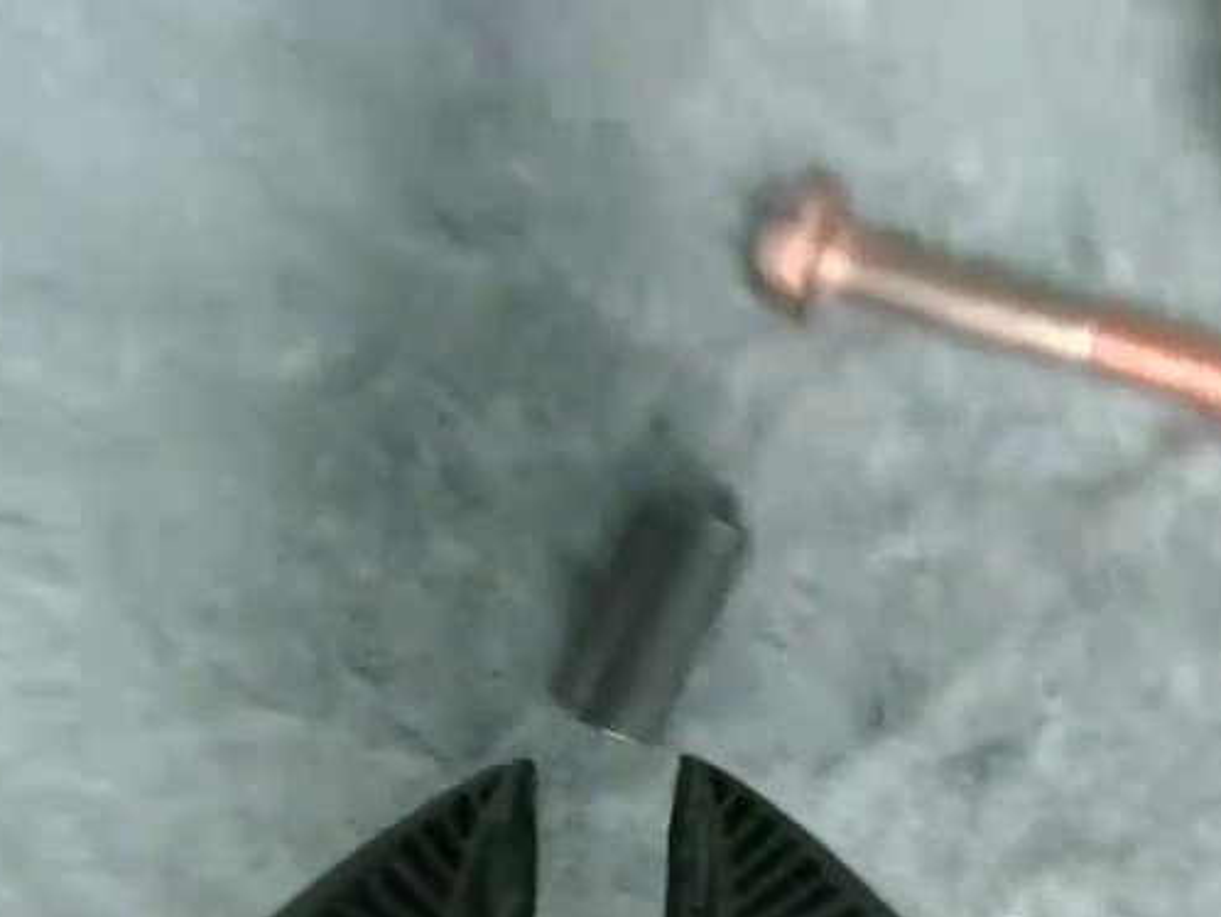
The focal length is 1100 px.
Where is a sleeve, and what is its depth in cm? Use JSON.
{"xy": [646, 616], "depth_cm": 15.6}
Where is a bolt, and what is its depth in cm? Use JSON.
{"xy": [1021, 305], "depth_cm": 15.2}
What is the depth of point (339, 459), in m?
0.178
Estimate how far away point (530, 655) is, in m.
0.171
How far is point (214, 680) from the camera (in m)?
0.181
